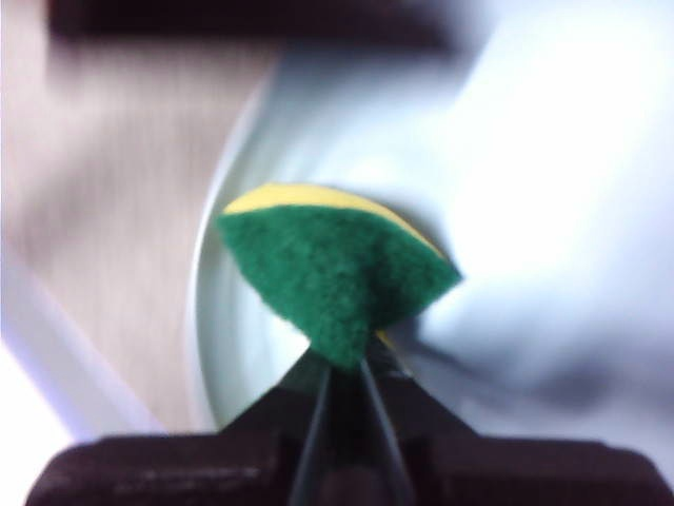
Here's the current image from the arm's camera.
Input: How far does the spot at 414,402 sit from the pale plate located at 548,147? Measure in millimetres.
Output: 109 millimetres.
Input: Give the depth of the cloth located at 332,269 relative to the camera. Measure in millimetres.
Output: 145 millimetres.
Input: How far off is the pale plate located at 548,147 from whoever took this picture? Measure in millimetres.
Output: 161 millimetres.
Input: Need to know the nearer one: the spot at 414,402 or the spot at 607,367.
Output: The spot at 414,402.
